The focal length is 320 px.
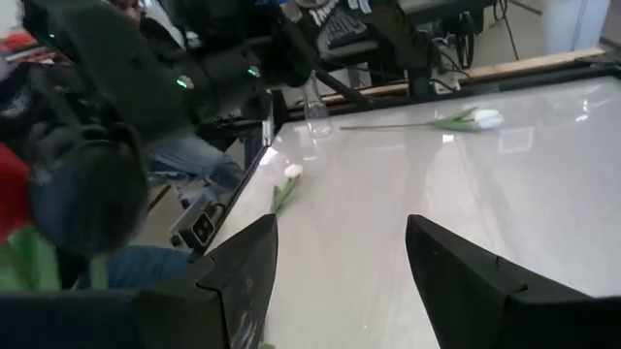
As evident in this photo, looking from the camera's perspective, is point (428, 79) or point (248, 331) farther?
point (428, 79)

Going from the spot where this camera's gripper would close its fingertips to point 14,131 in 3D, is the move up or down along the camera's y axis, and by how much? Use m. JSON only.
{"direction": "up", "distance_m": 0.041}

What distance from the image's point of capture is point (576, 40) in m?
2.455

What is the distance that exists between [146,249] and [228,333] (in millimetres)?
1003

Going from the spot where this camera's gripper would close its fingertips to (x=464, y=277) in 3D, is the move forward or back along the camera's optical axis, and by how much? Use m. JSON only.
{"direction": "back", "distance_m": 0.038}

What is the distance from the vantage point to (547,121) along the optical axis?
543 millimetres

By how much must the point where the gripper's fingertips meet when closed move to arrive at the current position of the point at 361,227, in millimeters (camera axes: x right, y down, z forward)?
(56, 56, 346)

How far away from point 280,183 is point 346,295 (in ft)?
0.924

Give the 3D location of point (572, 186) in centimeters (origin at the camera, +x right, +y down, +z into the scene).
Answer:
(34.4, 1.4, 41.4)

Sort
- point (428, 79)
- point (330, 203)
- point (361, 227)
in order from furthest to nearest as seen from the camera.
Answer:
point (428, 79) → point (330, 203) → point (361, 227)

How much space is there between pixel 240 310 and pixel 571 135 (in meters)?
0.615

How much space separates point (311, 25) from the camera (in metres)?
0.274

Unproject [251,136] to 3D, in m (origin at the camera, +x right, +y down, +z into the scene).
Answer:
(-0.178, -0.112, 0.881)

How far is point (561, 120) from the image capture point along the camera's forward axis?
1.757 ft

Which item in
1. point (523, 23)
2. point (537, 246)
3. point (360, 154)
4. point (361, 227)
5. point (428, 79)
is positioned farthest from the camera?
point (523, 23)

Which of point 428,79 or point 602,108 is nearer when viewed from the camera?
point 602,108

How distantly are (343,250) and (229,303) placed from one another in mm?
380

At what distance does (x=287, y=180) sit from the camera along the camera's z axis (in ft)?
1.964

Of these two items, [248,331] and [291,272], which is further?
[291,272]

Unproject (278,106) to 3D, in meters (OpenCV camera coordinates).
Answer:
(-0.094, -0.181, 0.812)

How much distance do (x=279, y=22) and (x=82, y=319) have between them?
0.263m

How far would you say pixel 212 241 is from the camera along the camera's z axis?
1.678 ft

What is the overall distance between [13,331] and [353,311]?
35.4 cm

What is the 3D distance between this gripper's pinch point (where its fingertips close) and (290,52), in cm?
20.6

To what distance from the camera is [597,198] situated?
1.277ft

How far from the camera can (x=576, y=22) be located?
237.5 centimetres

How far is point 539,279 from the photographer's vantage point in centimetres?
6.4
